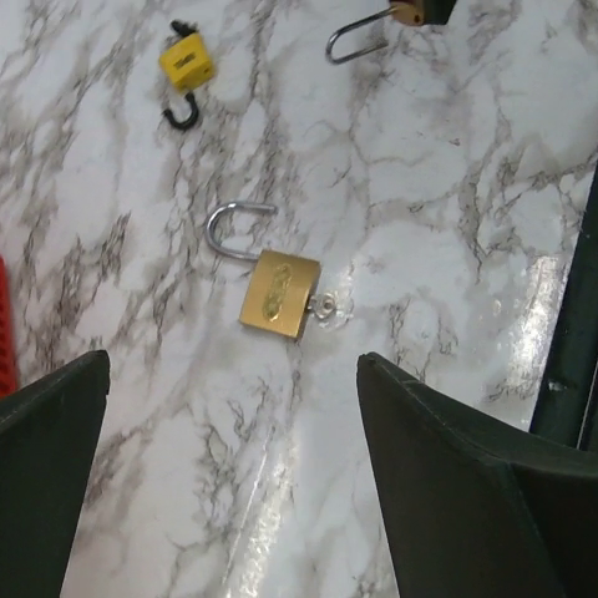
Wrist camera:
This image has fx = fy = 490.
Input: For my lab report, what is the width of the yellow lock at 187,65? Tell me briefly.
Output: Somewhere near 0.043 m.
